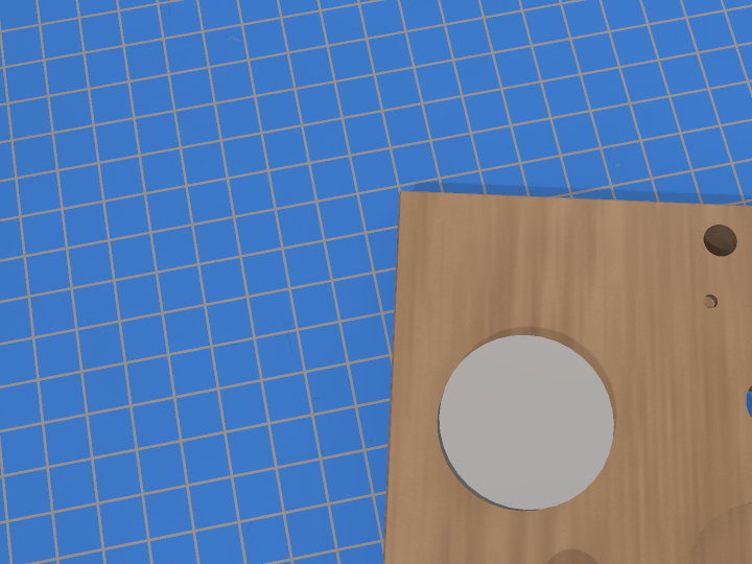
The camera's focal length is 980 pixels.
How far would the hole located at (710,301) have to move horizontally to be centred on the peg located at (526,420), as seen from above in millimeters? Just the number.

74

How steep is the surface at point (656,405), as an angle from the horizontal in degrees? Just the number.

0

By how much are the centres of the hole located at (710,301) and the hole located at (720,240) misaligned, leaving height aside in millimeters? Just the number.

21

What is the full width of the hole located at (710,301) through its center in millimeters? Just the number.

5

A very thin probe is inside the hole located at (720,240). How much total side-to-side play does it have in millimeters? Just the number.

11

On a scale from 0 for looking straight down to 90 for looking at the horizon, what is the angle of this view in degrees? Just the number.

15

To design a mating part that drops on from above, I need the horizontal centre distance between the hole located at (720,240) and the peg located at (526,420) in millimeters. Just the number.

91

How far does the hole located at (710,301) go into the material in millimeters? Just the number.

3

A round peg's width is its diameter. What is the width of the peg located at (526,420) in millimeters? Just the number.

53

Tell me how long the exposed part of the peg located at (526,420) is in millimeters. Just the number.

11

